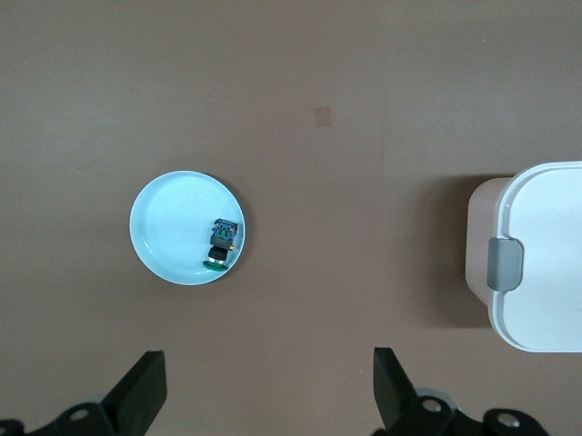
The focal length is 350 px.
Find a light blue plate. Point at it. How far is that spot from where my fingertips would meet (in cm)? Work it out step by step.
Where the fingertips would meet: at (271, 355), depth ≈ 16.4 cm
Light blue plate: at (176, 209), depth ≈ 56.6 cm
Ahead = object depth − fingertip depth = 56.6 − 16.4 = 40.2 cm
Right of the fingertips ≈ -17.8 cm
Down from the fingertips ≈ -8.3 cm
Straight-line distance = √(ahead² + right² + down²) = √(40.2² + (-17.8)² + (-8.3)²) = 44.7 cm
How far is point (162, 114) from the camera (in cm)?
54.5
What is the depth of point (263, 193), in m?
0.562
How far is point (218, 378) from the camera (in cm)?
61.4
